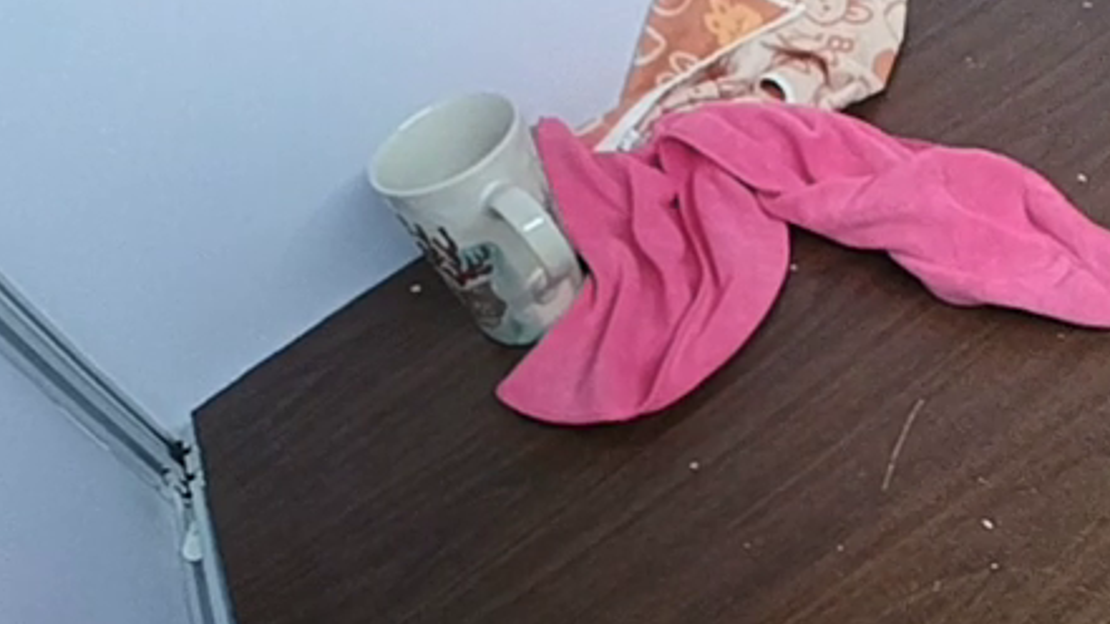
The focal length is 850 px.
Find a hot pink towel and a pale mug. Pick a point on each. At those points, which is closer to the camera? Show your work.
Hot pink towel: at (678, 222), depth ≈ 52.6 cm
Pale mug: at (454, 205), depth ≈ 43.7 cm
Compare the depths: 43.7 < 52.6
Closer to the camera: pale mug
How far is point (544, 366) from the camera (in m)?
0.50
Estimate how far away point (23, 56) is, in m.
0.43
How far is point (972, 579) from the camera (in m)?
0.34
